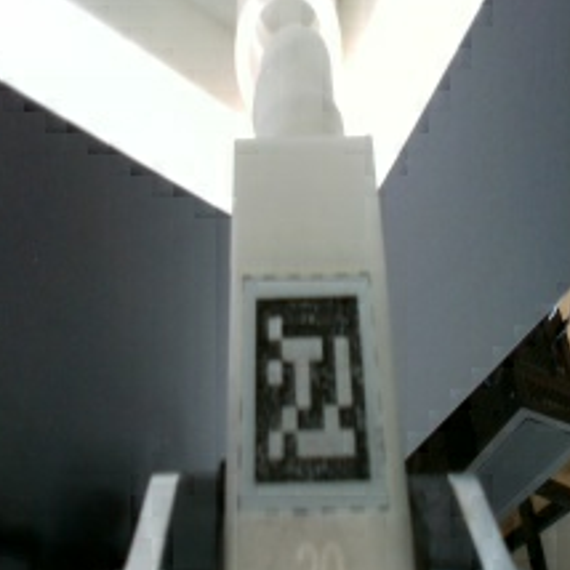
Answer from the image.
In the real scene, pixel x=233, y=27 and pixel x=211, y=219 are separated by 6.4 cm, point to point.
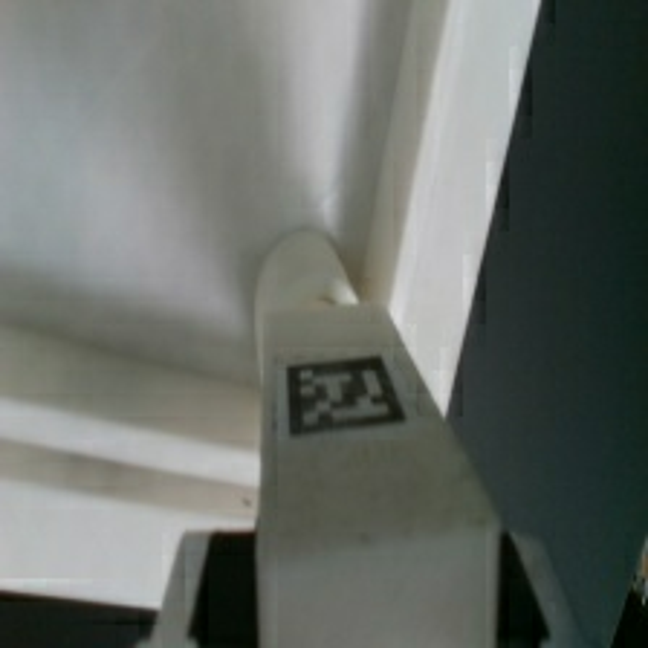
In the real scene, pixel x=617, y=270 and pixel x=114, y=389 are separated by 19.1 cm, point to point.
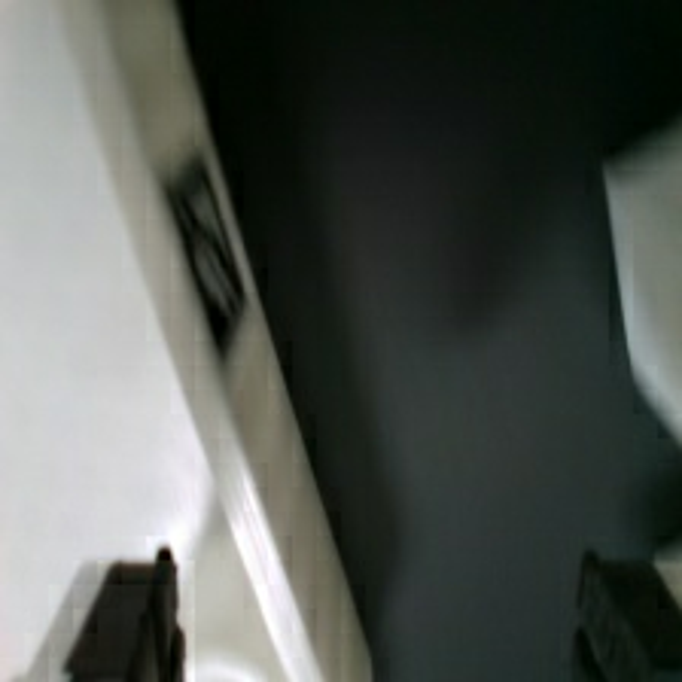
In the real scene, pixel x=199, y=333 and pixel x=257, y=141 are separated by 3.3 cm, point to point.
